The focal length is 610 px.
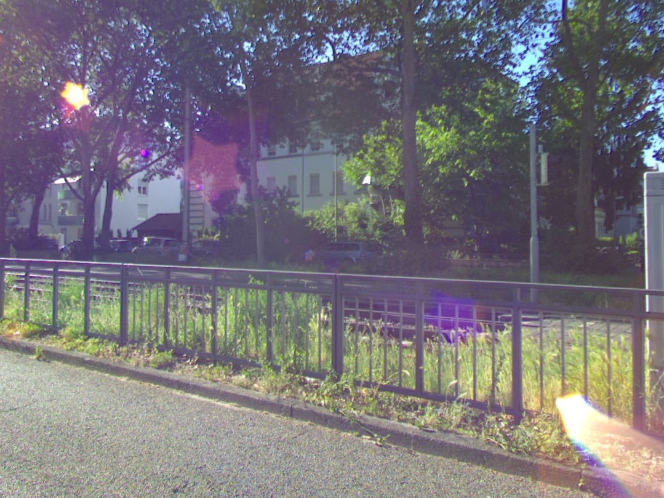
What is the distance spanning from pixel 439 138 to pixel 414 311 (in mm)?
26451

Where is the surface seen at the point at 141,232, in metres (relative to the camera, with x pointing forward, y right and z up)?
(62.30, -19.89, 1.57)

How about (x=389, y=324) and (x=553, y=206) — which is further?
(x=553, y=206)

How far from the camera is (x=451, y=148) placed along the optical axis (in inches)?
1524

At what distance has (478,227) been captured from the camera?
40.6 meters

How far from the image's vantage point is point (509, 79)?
2754 cm

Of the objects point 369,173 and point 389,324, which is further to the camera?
point 369,173

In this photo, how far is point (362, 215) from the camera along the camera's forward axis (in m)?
47.6

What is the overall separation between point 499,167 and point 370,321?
30.4 metres

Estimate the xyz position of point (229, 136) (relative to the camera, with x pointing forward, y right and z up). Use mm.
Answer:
(34651, -5864, 6266)

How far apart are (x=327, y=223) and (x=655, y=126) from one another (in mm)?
23097

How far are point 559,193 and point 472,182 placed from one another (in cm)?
618

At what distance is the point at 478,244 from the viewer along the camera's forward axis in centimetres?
4063

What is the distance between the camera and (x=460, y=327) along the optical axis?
10928mm

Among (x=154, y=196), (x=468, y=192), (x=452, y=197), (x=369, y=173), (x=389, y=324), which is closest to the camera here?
(x=389, y=324)

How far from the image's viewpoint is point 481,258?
38.1 m

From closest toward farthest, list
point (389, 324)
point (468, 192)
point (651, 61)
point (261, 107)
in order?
point (389, 324) < point (651, 61) < point (261, 107) < point (468, 192)

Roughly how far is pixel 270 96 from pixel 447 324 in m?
23.8

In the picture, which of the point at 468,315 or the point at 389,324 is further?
the point at 468,315

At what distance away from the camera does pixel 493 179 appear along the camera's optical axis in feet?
121

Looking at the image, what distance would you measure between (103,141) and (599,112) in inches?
1182

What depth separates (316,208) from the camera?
4976 cm

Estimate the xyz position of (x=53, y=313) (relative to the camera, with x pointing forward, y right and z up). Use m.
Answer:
(8.24, -3.90, -0.89)
